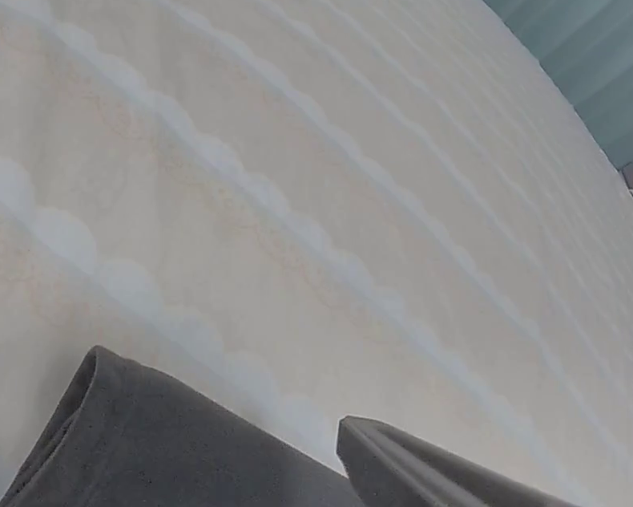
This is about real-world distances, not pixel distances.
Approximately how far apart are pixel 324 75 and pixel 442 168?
0.386ft

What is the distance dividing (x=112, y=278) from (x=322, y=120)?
16.5 cm

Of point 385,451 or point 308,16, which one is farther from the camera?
point 308,16

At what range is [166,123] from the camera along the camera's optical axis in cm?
16.8

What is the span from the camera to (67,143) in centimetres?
13.2

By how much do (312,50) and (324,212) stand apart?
0.443ft

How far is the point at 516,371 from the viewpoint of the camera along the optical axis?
0.285 meters

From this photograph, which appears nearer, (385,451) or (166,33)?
(385,451)

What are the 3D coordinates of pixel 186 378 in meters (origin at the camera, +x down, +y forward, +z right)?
(0.043, 0.133, -0.041)

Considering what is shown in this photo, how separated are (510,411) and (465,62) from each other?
42.5 cm

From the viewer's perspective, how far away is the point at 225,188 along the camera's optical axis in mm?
177

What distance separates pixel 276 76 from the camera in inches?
9.32

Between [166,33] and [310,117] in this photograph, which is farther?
[310,117]

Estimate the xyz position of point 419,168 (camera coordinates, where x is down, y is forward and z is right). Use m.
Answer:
(-0.057, 0.302, 0.073)

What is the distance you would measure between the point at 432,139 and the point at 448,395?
0.642 feet

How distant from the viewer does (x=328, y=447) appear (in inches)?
6.50

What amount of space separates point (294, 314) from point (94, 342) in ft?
0.278

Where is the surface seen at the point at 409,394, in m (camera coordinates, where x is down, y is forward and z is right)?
(0.067, 0.208, 0.048)

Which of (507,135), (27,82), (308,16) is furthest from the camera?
(507,135)

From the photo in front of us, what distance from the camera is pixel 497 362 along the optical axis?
0.896 feet

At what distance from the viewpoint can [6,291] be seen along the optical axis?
0.332ft

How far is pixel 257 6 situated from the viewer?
0.262m

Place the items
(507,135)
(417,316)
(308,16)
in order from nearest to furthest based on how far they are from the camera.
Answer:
(417,316) → (308,16) → (507,135)
